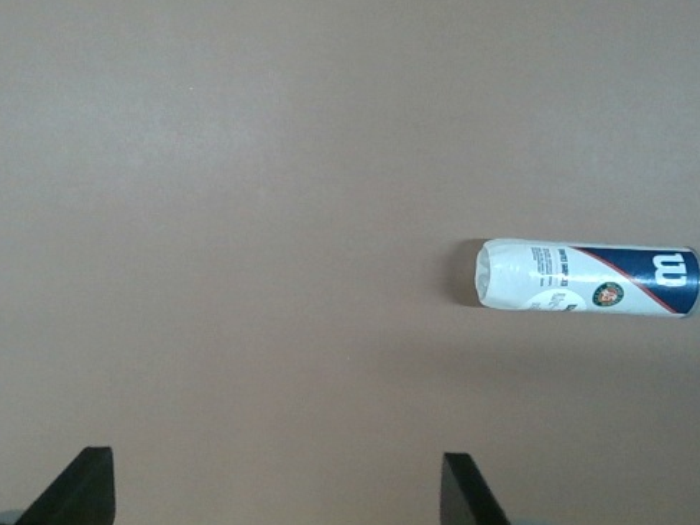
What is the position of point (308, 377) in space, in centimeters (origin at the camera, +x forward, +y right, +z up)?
(64.7, -4.9, -13.4)

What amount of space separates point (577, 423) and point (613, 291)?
18.6 centimetres

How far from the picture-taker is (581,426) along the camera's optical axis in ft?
2.181

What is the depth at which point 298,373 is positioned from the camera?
0.646 meters

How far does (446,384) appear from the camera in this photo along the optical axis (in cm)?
65.3

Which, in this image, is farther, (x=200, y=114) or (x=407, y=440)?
(x=407, y=440)

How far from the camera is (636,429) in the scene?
667 millimetres

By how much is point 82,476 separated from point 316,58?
0.548 m

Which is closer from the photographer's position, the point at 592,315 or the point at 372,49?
the point at 372,49

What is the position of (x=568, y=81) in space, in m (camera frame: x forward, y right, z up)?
(0.615, 0.233, 0.194)

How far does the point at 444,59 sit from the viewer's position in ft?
1.992

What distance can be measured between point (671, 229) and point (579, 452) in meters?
0.276

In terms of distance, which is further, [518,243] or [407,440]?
[407,440]

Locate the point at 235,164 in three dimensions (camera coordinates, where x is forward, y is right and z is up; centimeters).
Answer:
(61.3, -12.8, 10.8)

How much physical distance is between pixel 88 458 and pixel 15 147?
58.6 centimetres

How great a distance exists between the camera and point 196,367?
64.2 cm

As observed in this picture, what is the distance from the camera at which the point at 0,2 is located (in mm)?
582

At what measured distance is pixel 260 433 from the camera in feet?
2.147

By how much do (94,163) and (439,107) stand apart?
387 millimetres

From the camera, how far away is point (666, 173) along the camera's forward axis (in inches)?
24.82

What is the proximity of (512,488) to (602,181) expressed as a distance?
37.0cm
